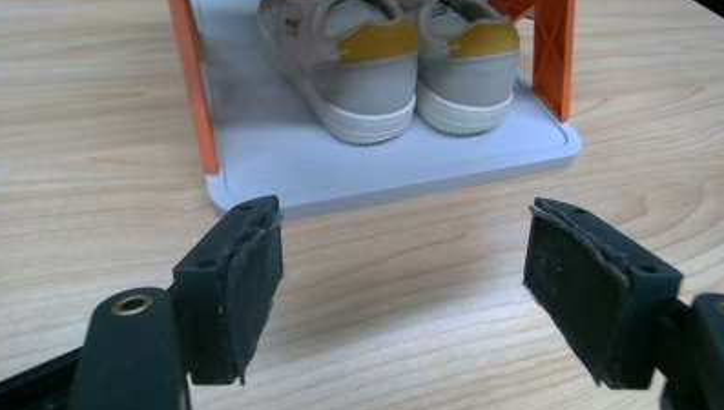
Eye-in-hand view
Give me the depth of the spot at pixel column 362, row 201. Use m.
0.221 m.

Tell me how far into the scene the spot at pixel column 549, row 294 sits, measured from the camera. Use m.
0.085 m.

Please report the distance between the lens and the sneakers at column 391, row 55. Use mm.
209 mm.

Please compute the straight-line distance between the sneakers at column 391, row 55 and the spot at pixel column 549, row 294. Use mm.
160 mm.

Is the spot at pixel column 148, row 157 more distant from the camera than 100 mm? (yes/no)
Yes.

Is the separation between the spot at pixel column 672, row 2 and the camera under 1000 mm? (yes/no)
Yes.

